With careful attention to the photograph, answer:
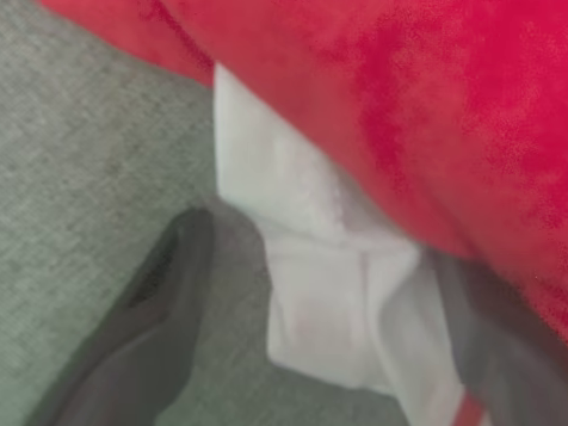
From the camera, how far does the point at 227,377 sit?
3.49 inches

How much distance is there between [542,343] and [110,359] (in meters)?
0.054

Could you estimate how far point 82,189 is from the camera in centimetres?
8.5

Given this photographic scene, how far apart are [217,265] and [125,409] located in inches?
0.95

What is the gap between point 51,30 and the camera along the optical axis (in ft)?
0.277

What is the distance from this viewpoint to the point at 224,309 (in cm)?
9.0

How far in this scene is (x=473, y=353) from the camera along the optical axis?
80mm

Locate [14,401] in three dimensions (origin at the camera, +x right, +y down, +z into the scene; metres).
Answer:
(-0.037, 0.026, 0.086)

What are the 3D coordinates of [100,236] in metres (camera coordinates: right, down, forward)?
(-0.026, 0.003, 0.086)

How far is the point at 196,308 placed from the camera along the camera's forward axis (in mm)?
86

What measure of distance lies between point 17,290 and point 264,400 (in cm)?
3.8

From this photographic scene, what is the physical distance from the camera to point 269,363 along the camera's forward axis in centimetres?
8.9

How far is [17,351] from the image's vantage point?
0.086m

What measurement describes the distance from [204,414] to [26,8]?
63 millimetres

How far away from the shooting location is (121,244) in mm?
86

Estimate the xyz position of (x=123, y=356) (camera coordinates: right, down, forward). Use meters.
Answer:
(-0.020, 0.018, 0.076)

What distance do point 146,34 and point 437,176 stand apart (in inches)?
1.81
